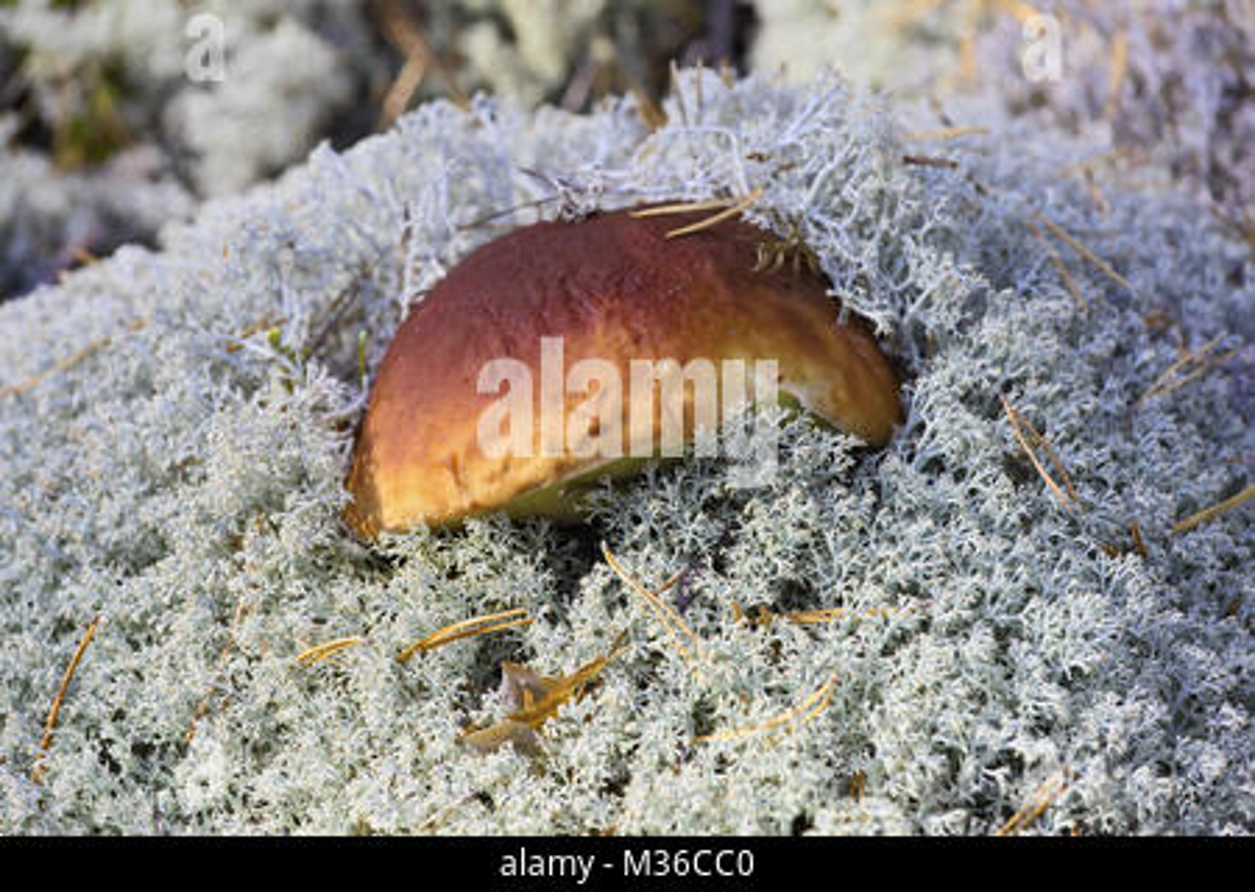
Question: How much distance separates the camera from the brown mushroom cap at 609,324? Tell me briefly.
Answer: Roughly 0.315 m from the viewpoint.

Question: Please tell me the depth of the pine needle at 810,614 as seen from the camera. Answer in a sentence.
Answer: It's roughly 0.316 m from the lens.

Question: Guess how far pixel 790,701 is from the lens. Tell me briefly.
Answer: Estimated at 0.303 m.

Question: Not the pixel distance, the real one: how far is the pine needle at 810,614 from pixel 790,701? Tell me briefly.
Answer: About 0.021 m, straight-line.

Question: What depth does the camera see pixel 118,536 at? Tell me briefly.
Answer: Looks like 0.362 m.

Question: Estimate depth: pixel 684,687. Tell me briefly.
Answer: Somewhere near 0.307 m.

